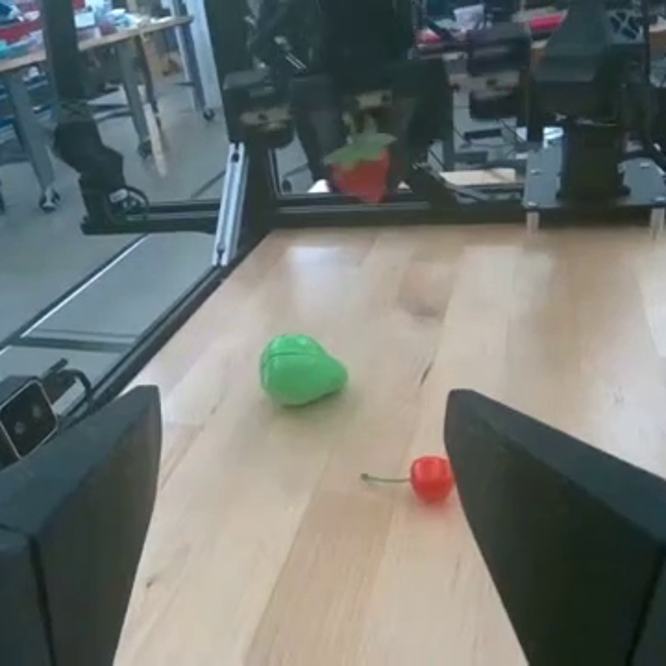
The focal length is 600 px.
The small red round toy fruit near column 431, row 478: how do the jaws need to move on all three axes to get there? In centimeters, please. Just the number. Count right and up and forward as positive.
Answer: [8.7, -13.0, 17.4]
